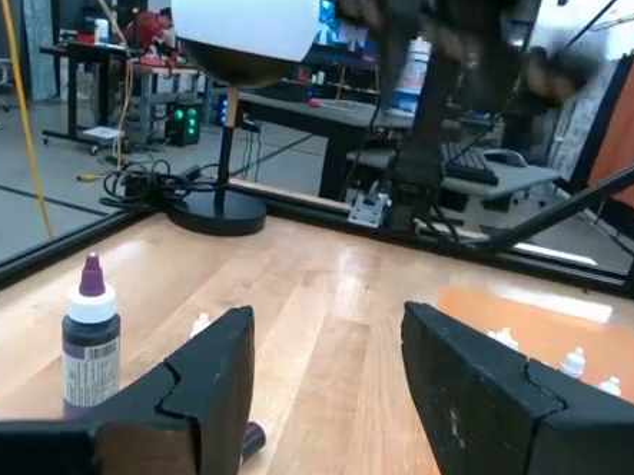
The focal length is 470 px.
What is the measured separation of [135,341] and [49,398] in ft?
0.294

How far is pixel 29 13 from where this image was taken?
4018 mm

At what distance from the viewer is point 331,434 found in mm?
337

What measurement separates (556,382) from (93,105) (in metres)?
4.965

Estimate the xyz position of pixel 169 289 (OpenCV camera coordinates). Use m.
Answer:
(-0.159, 0.056, 0.488)

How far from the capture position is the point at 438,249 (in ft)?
2.479

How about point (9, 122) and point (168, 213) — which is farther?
point (9, 122)

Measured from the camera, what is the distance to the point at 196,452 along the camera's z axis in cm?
5.9

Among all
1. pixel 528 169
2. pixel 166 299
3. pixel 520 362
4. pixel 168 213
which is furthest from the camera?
pixel 528 169

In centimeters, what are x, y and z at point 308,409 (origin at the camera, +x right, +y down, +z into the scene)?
(-0.7, 13.2, 35.7)

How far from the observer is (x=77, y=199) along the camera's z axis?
10.390 ft

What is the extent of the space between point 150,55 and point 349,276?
4209 mm

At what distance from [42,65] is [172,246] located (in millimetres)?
4817

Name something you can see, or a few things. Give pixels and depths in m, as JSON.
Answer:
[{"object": "purple bottle", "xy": [89, 348], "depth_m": 0.268}]

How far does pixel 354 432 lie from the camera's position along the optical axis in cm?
34.3

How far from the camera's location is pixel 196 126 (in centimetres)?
478.4

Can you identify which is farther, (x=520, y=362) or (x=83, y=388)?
(x=83, y=388)

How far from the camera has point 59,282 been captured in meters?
0.457
